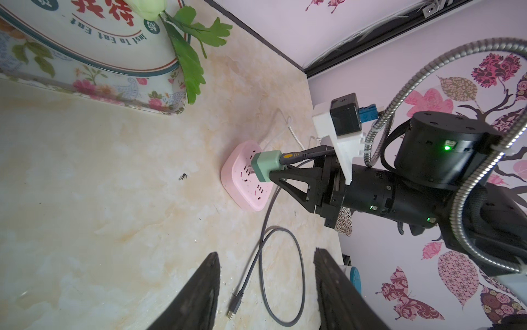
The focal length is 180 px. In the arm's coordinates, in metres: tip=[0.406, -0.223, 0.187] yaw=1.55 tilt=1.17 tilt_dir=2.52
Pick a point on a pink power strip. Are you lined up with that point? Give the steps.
Pink power strip: at (249, 191)
Spot straight below the gripper: (136, 251)
Offset right in the image ≈ 0.136 m
Offset up in the image ≈ 0.078 m
Image right, in the arm's axes = (cos(yaw), sin(yaw)) = (cos(1.55), sin(1.55)) = (0.021, 1.000)
Image up, in the arm's axes = (-sin(yaw), cos(yaw)) = (-1.000, 0.021)
Move = offset right · image right + offset up · image up = 0.136 · (0.021, 1.000) + 0.078 · (-1.000, 0.021) = (-0.075, 0.138) m
Goal = tip + move = (0.406, -0.223) + (-0.075, 0.138) = (0.331, -0.085) m
Distance to move = √((-0.075)² + 0.138²) = 0.157 m
Lined up (within 0.02 m)? 0.157 ≥ 0.02, so no
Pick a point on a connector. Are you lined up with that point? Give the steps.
Connector: at (235, 303)
Spot straight below the gripper: (136, 251)
Offset right in the image ≈ 0.145 m
Offset up in the image ≈ -0.070 m
Image right, in the arm's axes = (cos(yaw), sin(yaw)) = (cos(1.55), sin(1.55)) = (0.021, 1.000)
Image up, in the arm's axes = (-sin(yaw), cos(yaw)) = (-1.000, 0.021)
Move = offset right · image right + offset up · image up = 0.145 · (0.021, 1.000) + (-0.070) · (-1.000, 0.021) = (0.073, 0.144) m
Goal = tip + move = (0.406, -0.223) + (0.073, 0.144) = (0.479, -0.079) m
Distance to move = √(0.073² + 0.144²) = 0.161 m
Lined up (within 0.02 m)? 0.161 ≥ 0.02, so no
